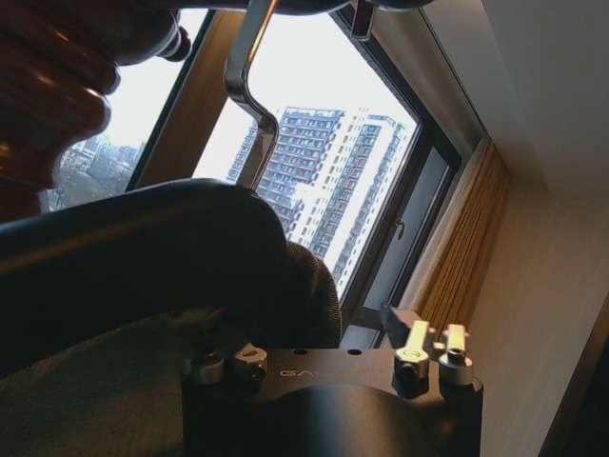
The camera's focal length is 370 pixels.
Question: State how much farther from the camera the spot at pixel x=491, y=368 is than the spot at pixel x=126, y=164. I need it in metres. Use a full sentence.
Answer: Measured from the camera, the spot at pixel x=491, y=368 sits behind the spot at pixel x=126, y=164 by 0.91 m.

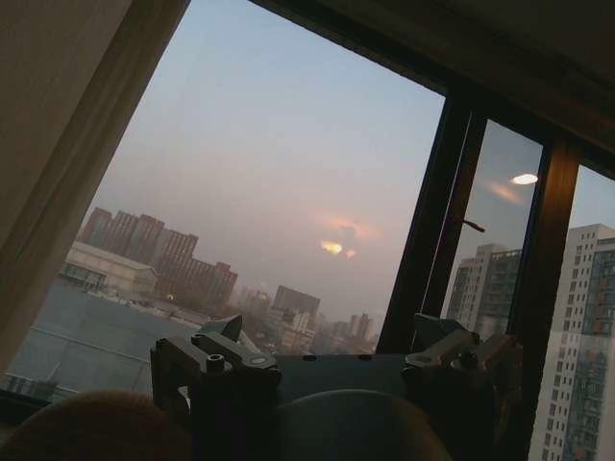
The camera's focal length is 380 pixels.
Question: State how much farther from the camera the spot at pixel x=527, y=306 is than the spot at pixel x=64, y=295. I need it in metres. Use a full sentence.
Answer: Measured from the camera, the spot at pixel x=527, y=306 sits behind the spot at pixel x=64, y=295 by 0.34 m.

